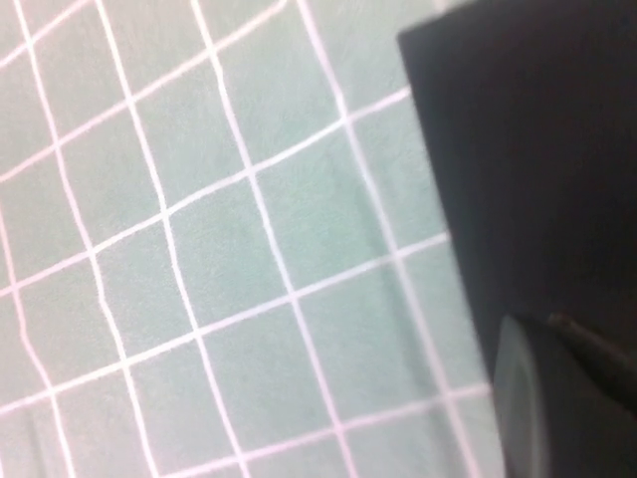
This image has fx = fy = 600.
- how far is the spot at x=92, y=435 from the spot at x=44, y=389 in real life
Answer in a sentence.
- I'd say 1.4 in.
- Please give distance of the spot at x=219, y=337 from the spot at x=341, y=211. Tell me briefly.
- Just about 3.0 in.
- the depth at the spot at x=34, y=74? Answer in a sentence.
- That's 12.4 in.
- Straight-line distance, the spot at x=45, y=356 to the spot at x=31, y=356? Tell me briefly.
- Roughly 0.4 in.
